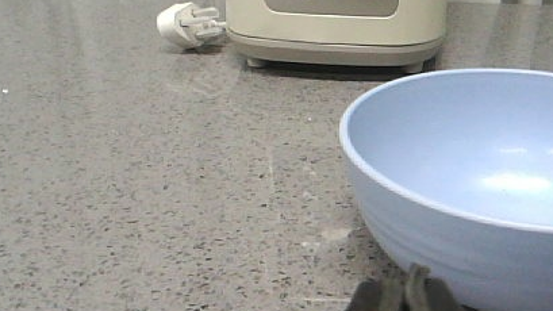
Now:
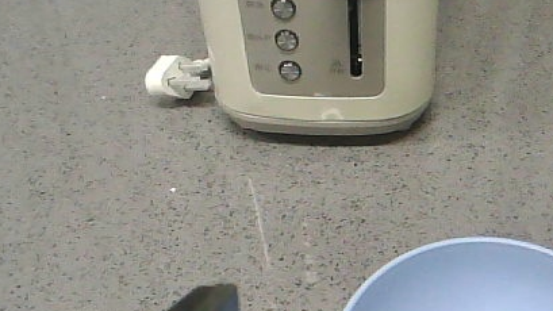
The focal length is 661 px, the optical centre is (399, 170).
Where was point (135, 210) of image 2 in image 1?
[135, 109]
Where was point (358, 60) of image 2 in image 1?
out of view
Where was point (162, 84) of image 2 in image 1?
[174, 23]
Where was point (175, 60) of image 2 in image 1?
[188, 5]
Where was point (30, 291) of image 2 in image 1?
[14, 153]
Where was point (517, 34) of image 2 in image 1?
[524, 27]
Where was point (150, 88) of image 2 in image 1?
[161, 28]
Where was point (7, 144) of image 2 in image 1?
[10, 67]
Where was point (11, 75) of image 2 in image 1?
[23, 31]
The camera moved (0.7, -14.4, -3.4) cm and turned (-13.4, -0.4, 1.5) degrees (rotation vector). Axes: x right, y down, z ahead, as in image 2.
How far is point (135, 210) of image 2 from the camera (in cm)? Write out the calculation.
In image 1: (135, 109)
Lens distortion: small
Corrected for the turn = (135, 109) rotated by (13.4, 0.4, -1.5) degrees = (124, -46)
Disparity in y = -46 - 210 = -256 px
Pixels from centre = -46 - 170 = -216 px
Depth = (focal length × move down - pixels from centre × move ahead) / disparity = (661 × (-14.4) - (-216) × (-3.4)) / (-256) = (-9518.4 - 734.4) / (-256) = -10252.8 / (-256) = 40.0 cm
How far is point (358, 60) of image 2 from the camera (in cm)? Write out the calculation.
In image 1: out of view, so can't triangulate
Depth by eye ≈ 40.0 cm
